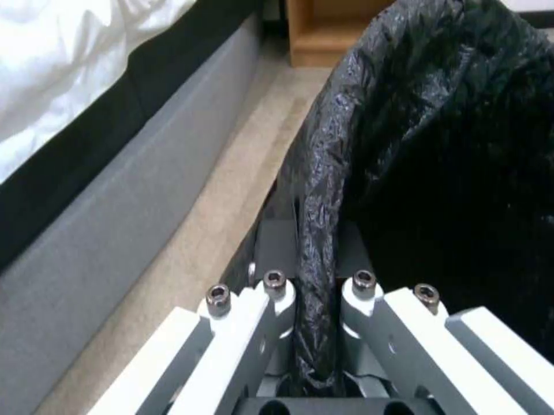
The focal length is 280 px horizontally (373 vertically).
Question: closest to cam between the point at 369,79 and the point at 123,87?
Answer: Closer: the point at 369,79

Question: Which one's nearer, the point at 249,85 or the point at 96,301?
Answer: the point at 96,301

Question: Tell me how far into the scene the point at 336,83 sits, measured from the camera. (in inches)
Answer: The point at 336,83 sits about 4.7 inches away.

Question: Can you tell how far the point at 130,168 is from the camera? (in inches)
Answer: Maybe 20.9 inches.

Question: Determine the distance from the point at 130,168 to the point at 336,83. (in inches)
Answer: They're about 20.1 inches apart.

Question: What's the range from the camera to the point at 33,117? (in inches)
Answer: Maybe 13.9 inches.

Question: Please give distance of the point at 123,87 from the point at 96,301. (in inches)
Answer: Best guess: 11.5 inches.

